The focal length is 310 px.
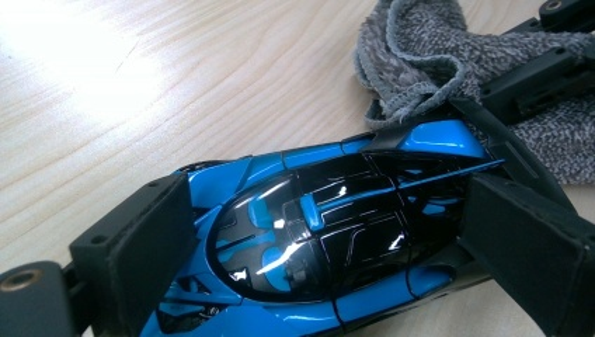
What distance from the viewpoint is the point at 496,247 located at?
0.240 ft

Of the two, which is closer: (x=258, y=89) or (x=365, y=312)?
(x=365, y=312)

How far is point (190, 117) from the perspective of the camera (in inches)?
6.09

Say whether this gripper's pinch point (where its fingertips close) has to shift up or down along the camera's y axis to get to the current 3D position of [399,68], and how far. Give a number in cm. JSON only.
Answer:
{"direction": "up", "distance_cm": 5.0}

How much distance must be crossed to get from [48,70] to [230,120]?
0.106m

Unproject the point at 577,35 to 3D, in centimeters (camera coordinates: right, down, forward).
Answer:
(11.2, -5.3, 12.1)

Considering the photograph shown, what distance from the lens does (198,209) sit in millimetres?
95

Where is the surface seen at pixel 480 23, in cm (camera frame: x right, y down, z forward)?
(14.1, -11.2, 23.3)

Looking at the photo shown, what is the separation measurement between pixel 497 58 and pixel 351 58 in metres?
0.086

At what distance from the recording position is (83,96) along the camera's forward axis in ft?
0.513

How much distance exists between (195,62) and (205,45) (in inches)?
0.68

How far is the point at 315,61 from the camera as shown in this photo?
0.189 meters

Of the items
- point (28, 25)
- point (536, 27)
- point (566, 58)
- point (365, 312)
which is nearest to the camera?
point (365, 312)

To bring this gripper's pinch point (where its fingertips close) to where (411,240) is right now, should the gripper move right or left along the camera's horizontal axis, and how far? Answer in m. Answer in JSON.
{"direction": "right", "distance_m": 0.025}

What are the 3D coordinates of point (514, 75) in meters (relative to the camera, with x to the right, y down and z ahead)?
(0.089, -0.039, 0.124)

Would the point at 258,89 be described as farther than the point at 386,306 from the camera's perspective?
Yes

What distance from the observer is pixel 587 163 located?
0.463 feet

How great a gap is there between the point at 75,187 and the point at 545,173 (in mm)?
177

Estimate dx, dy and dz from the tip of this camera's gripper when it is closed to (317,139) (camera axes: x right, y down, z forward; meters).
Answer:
(0.001, -0.022, 0.040)

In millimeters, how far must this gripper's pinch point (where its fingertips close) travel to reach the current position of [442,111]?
61

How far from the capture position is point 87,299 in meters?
0.057

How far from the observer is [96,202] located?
12.4 cm

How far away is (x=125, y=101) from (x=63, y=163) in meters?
0.043

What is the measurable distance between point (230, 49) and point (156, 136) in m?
0.077

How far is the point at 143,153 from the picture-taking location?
5.51 inches

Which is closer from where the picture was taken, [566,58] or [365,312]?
[365,312]

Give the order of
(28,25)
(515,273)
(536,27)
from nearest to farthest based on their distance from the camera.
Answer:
(515,273), (536,27), (28,25)
